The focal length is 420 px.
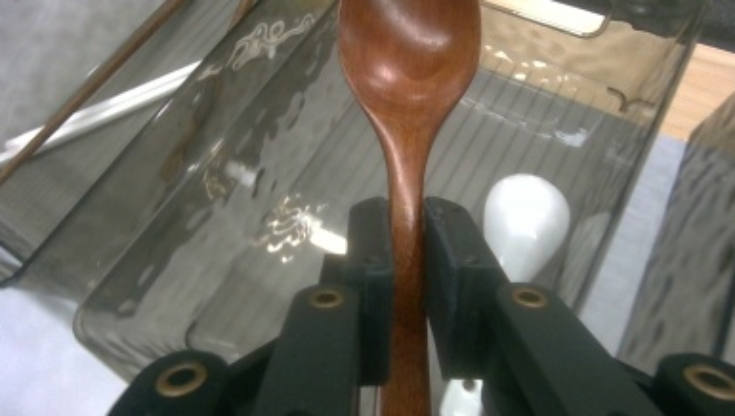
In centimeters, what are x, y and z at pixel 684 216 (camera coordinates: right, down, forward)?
(15.0, 0.4, 19.5)

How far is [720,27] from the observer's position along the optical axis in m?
1.046

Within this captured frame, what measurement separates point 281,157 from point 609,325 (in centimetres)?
18.7

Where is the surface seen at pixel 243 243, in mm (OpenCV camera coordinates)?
(-69, 20, 232)

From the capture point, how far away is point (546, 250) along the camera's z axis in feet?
0.670

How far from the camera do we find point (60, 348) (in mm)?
227

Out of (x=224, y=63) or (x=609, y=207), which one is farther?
(x=224, y=63)

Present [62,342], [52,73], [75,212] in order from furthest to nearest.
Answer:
[52,73], [62,342], [75,212]

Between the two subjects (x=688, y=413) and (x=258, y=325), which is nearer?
(x=688, y=413)

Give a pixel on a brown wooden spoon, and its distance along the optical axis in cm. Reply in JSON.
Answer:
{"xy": [407, 52], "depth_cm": 8.5}

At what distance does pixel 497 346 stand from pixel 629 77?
0.762 feet

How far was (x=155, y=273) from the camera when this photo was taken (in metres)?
0.178

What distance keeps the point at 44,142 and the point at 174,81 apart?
0.302 ft

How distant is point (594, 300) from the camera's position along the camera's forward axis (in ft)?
0.685

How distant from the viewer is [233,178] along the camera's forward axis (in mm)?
195

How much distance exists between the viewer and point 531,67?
0.260 metres

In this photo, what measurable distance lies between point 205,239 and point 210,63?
0.275 feet

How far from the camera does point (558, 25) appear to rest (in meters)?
0.235
